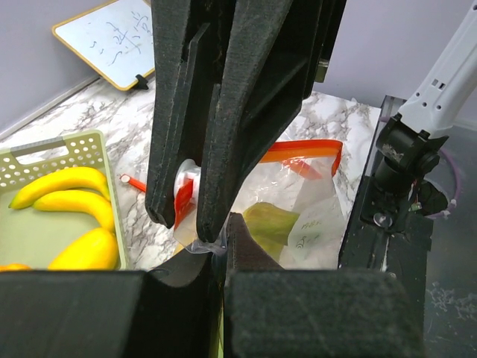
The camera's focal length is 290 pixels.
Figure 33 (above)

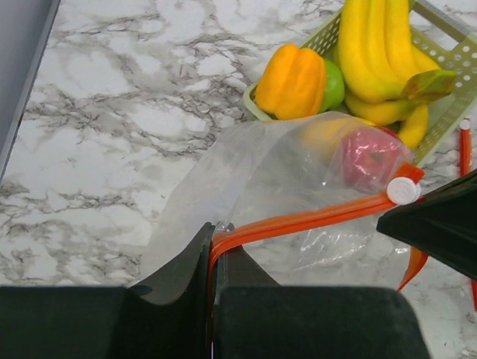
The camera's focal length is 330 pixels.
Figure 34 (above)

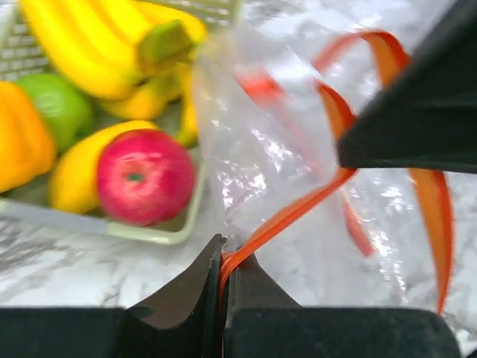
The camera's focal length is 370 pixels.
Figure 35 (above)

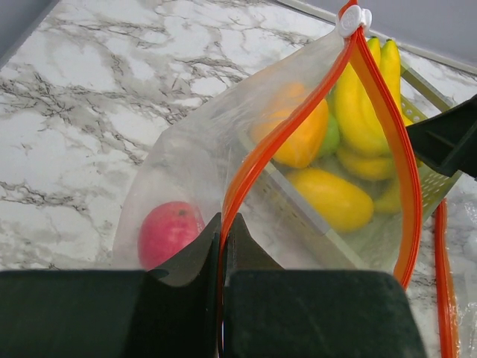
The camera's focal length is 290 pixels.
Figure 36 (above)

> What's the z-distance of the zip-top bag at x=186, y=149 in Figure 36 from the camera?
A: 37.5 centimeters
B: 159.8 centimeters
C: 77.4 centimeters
A: 37.5 centimeters
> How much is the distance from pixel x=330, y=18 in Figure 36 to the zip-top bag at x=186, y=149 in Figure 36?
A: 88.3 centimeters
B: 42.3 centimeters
B: 42.3 centimeters
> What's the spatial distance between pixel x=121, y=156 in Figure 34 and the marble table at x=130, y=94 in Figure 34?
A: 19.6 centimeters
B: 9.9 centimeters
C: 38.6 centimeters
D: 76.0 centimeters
B: 9.9 centimeters
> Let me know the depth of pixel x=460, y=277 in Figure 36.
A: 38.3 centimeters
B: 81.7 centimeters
A: 38.3 centimeters
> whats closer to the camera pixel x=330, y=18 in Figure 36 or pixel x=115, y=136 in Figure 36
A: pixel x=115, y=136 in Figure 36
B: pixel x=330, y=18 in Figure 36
A: pixel x=115, y=136 in Figure 36
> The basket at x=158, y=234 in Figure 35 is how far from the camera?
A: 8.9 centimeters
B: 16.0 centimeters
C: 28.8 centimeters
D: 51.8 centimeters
C: 28.8 centimeters
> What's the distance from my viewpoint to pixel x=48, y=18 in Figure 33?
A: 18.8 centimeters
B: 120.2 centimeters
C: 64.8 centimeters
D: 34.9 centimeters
C: 64.8 centimeters
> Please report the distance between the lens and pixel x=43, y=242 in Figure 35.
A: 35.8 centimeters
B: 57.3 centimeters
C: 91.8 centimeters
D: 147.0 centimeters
A: 35.8 centimeters
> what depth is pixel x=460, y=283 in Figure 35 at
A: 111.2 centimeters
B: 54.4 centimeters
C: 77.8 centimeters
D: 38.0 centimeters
D: 38.0 centimeters
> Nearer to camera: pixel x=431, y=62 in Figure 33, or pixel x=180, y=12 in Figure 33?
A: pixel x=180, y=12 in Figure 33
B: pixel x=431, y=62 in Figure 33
A: pixel x=180, y=12 in Figure 33
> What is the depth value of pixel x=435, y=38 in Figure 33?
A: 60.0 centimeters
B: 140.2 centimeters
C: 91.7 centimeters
A: 60.0 centimeters
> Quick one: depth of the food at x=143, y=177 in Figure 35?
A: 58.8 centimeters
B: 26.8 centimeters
B: 26.8 centimeters
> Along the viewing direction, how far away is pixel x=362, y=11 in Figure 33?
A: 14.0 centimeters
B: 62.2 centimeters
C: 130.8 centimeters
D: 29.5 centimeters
B: 62.2 centimeters
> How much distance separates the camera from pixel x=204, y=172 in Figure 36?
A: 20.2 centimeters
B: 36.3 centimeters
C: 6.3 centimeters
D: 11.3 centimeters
B: 36.3 centimeters
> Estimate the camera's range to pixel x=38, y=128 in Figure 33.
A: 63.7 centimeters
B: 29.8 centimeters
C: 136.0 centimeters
A: 63.7 centimeters
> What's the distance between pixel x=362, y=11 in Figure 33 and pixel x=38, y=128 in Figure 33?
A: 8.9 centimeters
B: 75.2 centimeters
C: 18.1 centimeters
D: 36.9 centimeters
B: 75.2 centimeters
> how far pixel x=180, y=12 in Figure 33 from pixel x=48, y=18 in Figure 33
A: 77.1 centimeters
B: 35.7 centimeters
A: 77.1 centimeters
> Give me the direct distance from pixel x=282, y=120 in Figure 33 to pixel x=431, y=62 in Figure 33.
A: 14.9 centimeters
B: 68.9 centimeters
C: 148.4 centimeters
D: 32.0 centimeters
B: 68.9 centimeters
